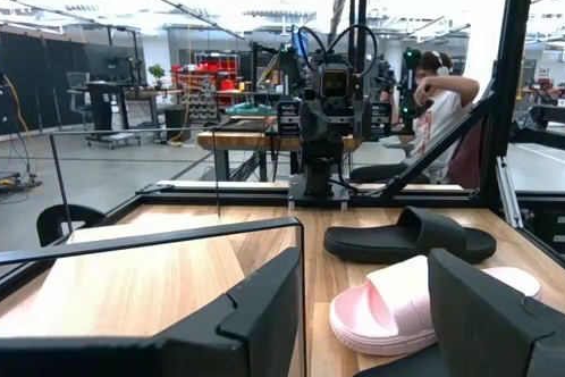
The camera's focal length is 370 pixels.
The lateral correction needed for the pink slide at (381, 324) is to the right.
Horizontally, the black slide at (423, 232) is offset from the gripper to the right.
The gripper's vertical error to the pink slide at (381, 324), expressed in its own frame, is 0.186 m down.
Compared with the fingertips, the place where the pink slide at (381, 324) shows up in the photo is lower.
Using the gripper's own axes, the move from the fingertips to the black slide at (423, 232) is 0.111 m right, 0.161 m down and 0.379 m forward.
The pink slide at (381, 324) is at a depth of 0.371 m.
